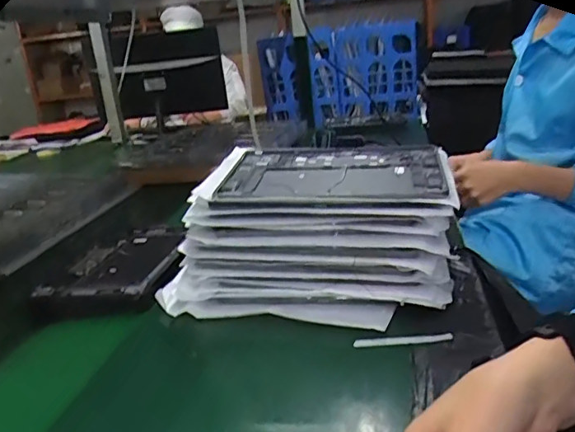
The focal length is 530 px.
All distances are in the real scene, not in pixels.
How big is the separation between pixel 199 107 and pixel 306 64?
1.596 ft

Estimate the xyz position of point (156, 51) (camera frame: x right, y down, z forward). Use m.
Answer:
(-0.444, -0.559, 1.812)

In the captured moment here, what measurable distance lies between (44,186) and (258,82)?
808mm

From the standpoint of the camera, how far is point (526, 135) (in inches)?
43.76

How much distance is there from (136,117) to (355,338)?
1.675 meters

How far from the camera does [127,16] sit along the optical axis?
172.1 cm

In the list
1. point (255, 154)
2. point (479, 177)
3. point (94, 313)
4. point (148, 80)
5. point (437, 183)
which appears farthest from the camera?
point (148, 80)

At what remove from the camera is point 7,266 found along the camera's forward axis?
820mm

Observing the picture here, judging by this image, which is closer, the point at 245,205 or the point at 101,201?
the point at 245,205

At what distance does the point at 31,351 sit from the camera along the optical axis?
1.906 ft

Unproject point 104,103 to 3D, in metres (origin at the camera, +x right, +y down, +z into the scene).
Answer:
(-0.645, -0.396, 1.875)

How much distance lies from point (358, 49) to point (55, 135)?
1270mm

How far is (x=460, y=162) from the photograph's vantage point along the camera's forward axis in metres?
1.184

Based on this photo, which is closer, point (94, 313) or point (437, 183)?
point (437, 183)

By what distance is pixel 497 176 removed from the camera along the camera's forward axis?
1.052 metres

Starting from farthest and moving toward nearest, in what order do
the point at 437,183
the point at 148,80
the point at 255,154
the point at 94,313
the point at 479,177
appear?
the point at 148,80 → the point at 479,177 → the point at 255,154 → the point at 94,313 → the point at 437,183

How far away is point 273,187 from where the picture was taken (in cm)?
60.5

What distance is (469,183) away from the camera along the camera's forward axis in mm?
1021

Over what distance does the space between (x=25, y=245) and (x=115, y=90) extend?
1113 mm

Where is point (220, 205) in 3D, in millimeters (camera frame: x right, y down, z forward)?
(-73, -11, 583)

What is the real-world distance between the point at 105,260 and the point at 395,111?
46.65 inches

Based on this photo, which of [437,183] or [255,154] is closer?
[437,183]

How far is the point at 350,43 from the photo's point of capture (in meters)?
1.611
